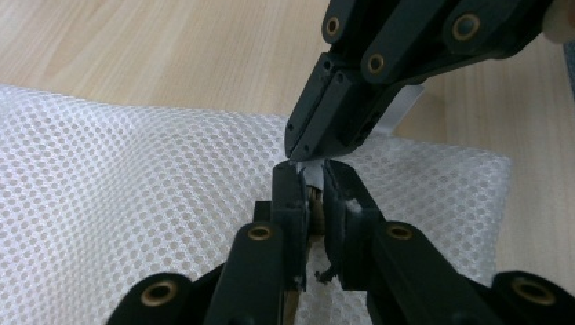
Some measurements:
<question>The point at (x=299, y=298): more than 4 centimeters from the lens or not? Return a boolean.</question>
<answer>True</answer>
<question>How far back from the lens is the point at (x=101, y=15)?</question>
<answer>18.2 centimeters.</answer>
<question>is the point at (x=317, y=40) closer than 10 centimeters to the camera
Return a boolean.</question>
<answer>False</answer>
<question>Give the depth of the point at (x=145, y=163) relative to the camera.</question>
<answer>12.8 centimeters.</answer>
<question>What's the depth of the point at (x=341, y=51) in this frame?</question>
<answer>9.1 centimeters.</answer>
<question>Estimate the camera's range to the point at (x=181, y=200).</question>
<answer>11.7 centimeters.</answer>
